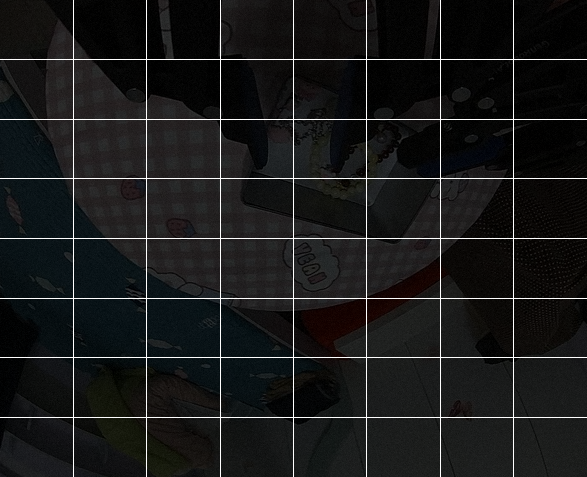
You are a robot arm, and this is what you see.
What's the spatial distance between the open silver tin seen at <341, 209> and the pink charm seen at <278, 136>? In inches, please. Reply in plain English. 3.4 in or so.
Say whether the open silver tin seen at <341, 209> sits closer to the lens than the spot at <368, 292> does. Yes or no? yes
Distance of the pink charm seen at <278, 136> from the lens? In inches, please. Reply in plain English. Looks like 8.4 in.
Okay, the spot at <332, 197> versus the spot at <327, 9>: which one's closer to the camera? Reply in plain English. The spot at <327, 9> is closer to the camera.
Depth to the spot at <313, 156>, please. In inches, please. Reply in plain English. It's about 8.9 in away.
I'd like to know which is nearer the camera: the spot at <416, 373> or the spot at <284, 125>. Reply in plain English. The spot at <284, 125>, by the look of it.
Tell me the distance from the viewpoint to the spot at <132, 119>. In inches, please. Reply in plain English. I'd say 7.1 in.
